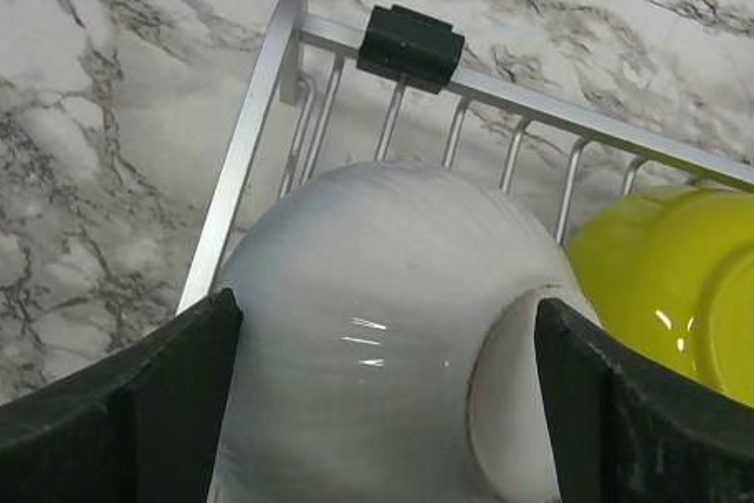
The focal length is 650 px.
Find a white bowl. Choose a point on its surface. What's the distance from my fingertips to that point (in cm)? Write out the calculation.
Where the fingertips would meet: pixel (391, 315), depth ≈ 14.9 cm
White bowl: pixel (387, 449), depth ≈ 13.6 cm
Ahead = object depth - fingertip depth = 13.6 - 14.9 = -1.3 cm
Right of the fingertips ≈ 0.0 cm
Down from the fingertips ≈ 2.7 cm
Distance = sqrt(ahead^2 + right^2 + down^2) = sqrt((-1.3)^2 + 0.0^2 + 2.7^2) = 3.0 cm
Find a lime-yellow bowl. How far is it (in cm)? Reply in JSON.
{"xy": [721, 283], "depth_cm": 19.1}
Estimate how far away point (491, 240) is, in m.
0.15
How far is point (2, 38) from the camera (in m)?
0.25
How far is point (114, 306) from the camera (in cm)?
24.8
